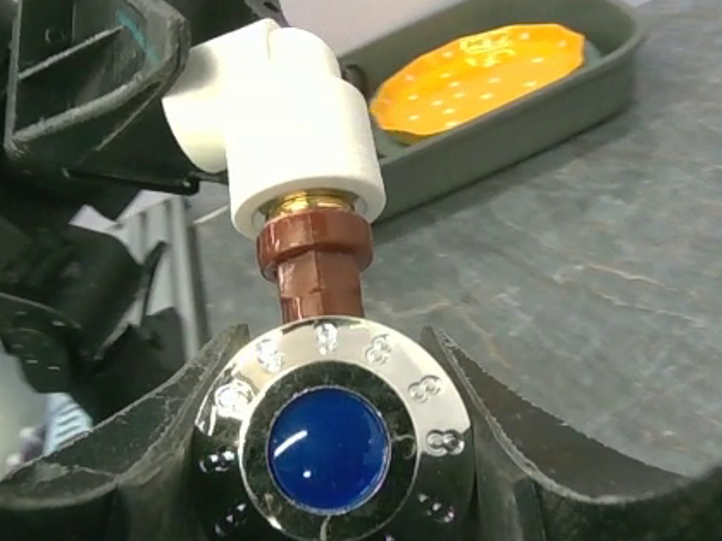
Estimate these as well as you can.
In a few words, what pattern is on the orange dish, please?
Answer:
Small pale dots
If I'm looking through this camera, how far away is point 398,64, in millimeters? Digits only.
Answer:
701
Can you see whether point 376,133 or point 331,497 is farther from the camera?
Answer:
point 376,133
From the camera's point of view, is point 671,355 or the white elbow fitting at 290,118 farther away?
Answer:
point 671,355
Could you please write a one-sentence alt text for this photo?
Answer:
A black gripper by a shiny round piece with a blue centre and a white elbow fitting, with a tray on a grey surface behind.
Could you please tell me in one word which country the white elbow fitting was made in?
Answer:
Unknown
